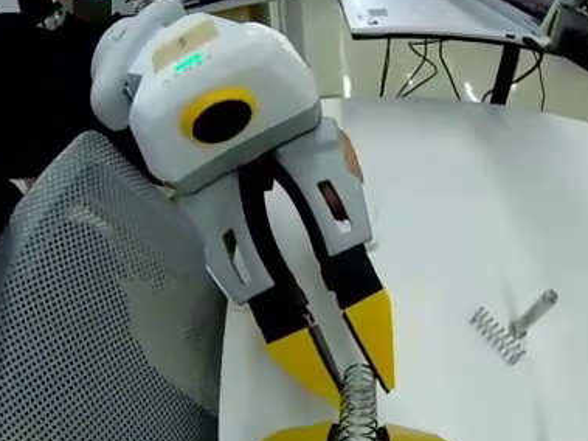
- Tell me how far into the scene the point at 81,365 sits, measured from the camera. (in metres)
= 0.152
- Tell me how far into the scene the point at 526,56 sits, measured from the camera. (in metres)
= 2.845
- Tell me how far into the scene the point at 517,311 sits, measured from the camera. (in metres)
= 0.216
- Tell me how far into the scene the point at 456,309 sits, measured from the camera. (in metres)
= 0.228
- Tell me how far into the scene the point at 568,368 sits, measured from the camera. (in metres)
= 0.172
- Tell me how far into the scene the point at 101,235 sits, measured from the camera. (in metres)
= 0.192
